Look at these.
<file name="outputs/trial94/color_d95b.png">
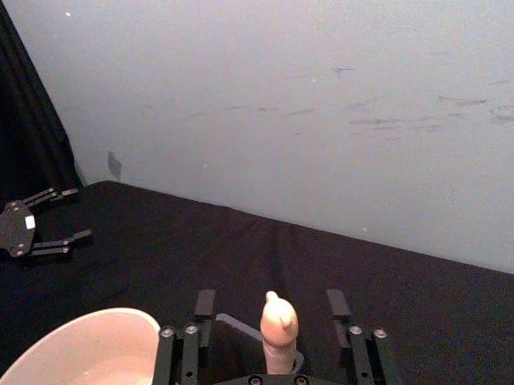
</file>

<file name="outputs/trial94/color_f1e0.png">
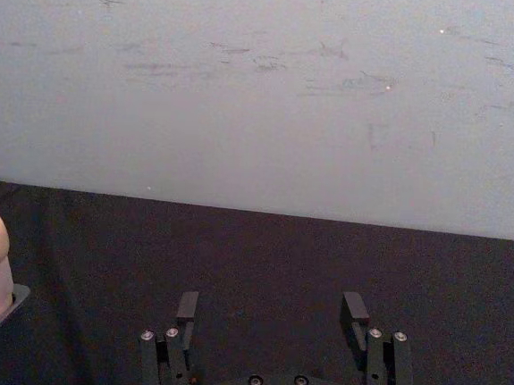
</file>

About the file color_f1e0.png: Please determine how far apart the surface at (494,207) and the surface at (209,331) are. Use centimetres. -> 33.2
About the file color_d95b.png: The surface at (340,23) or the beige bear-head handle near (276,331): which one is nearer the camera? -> beige bear-head handle near (276,331)
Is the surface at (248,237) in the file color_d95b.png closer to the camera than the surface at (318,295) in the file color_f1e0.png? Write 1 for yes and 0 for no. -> 0
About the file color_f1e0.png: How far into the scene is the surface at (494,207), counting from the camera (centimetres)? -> 38.6
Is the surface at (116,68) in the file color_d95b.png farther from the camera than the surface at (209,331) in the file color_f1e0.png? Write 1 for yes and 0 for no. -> 1
